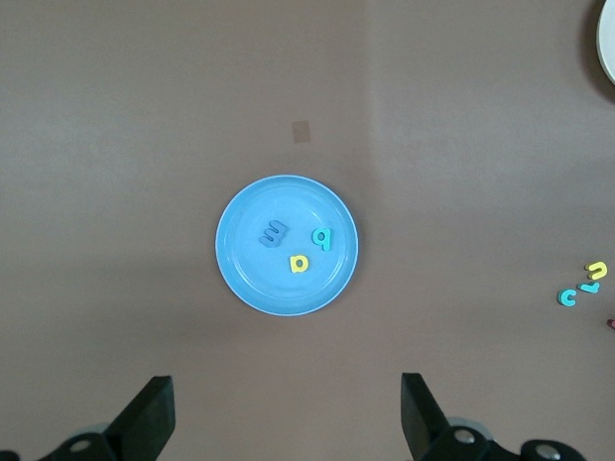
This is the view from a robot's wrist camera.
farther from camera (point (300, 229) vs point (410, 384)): point (300, 229)
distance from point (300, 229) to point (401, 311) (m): 0.193
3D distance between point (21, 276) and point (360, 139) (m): 0.536
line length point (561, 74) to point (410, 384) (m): 0.577
